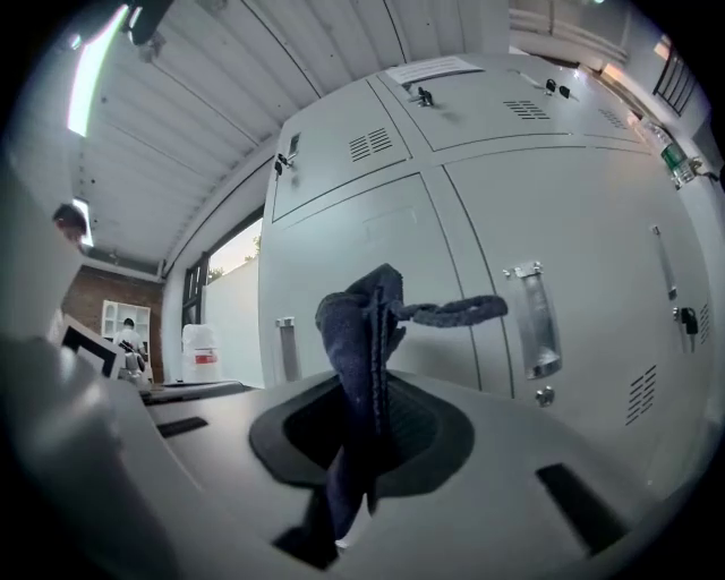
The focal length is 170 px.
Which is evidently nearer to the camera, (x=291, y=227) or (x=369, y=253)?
(x=369, y=253)

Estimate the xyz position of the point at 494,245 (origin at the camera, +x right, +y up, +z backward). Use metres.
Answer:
(0.131, 0.041, -0.146)

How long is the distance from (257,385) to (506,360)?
1.842 meters

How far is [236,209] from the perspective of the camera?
1604 mm

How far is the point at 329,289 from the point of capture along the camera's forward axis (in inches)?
8.30

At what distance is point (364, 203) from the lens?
0.215m

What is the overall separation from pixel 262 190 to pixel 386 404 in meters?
2.041

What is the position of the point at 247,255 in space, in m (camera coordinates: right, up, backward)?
(-1.297, 0.336, -1.670)

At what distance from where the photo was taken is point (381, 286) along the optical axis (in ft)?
0.336

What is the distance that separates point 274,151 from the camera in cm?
116.0

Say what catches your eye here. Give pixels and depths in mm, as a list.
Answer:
- dark blue cloth (360, 329): 89 mm

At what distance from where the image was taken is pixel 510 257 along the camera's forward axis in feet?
0.452

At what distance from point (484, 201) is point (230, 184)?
213.4 cm

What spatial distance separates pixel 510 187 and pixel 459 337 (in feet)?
0.590

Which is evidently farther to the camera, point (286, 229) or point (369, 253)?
point (286, 229)

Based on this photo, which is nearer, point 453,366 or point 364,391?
point 364,391

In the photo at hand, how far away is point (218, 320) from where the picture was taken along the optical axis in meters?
1.766

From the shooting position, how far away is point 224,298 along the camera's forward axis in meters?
1.754
